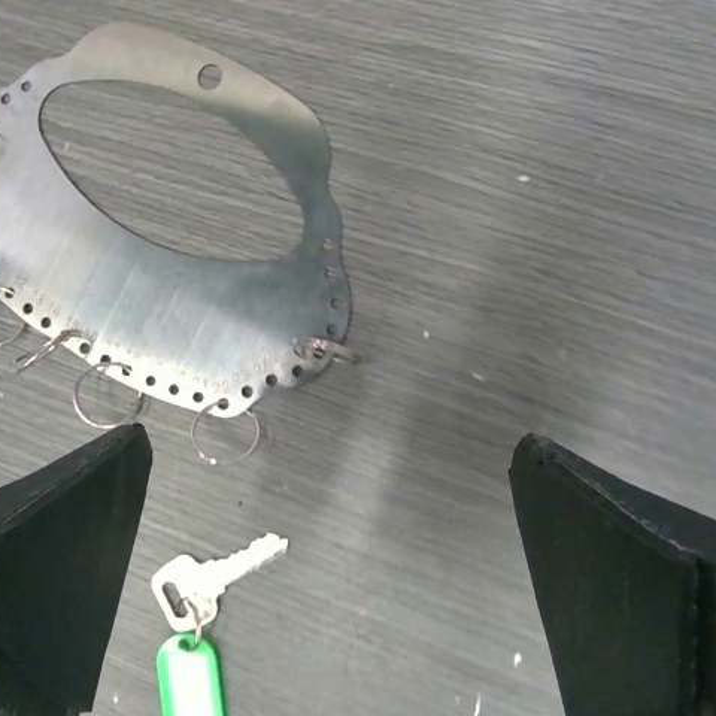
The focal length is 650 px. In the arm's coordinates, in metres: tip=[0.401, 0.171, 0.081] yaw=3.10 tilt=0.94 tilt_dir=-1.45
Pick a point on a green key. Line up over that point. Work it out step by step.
Green key: at (178, 655)
Where the gripper would land: (372, 429)
Offset right in the picture: about -0.069 m
Offset up in the picture: about -0.080 m
Picture right, in the arm's axes = (cos(yaw), sin(yaw)) = (cos(3.10), sin(3.10)) = (-0.999, 0.042)
Picture up, in the arm's axes = (-sin(yaw), cos(yaw)) = (-0.042, -0.999)
Move = offset right * picture right + offset up * picture up = -0.069 * (-0.999, 0.042) + (-0.080) * (-0.042, -0.999) = (0.072, 0.077) m
New position = tip + move = (0.401, 0.171) + (0.072, 0.077) = (0.473, 0.248) m
Distance to move = sqrt(0.072^2 + 0.077^2) = 0.105 m
Lined up before the move (within 0.02 m)? 0.105 >= 0.02, so no
